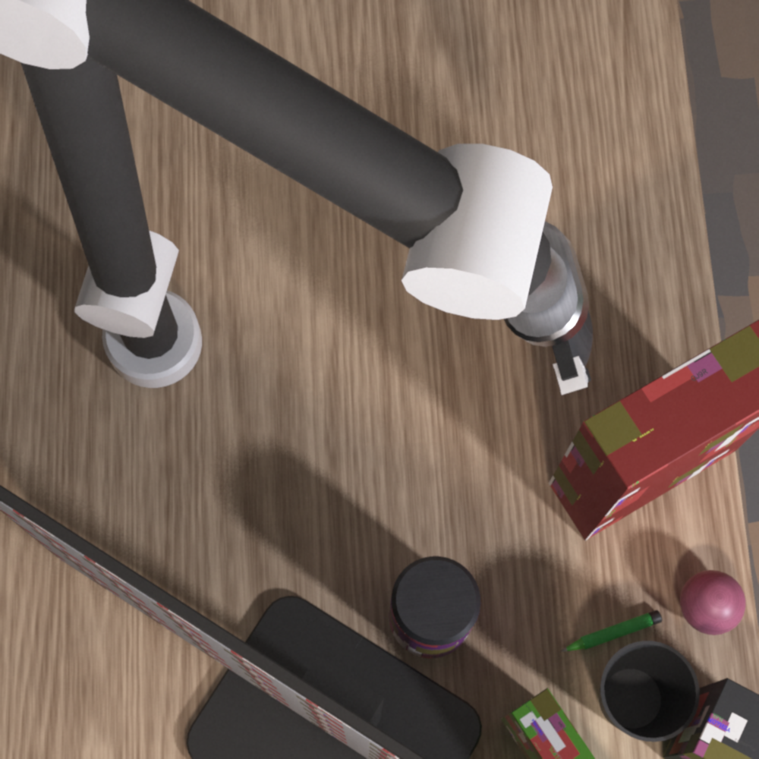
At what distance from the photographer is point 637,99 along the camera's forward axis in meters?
1.429

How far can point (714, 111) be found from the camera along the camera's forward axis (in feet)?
7.877

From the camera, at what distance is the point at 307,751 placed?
1.233 m

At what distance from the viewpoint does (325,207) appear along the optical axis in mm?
1392

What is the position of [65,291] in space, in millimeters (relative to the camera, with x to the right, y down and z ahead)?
(-301, -85, 1364)

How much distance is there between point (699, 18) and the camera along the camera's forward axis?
96.53 inches

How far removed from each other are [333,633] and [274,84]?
649 mm

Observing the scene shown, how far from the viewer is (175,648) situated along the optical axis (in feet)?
4.157

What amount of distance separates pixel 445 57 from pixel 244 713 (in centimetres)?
67.5

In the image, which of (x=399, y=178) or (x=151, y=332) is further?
(x=151, y=332)

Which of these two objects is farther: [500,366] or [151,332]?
[500,366]

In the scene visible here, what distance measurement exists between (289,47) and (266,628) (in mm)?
585

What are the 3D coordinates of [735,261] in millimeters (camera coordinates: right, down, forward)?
(582, -193, 2322)

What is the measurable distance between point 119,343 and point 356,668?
0.366m

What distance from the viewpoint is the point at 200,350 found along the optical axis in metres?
1.343

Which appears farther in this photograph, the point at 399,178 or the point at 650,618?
the point at 650,618

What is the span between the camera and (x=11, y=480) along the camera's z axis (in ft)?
4.296
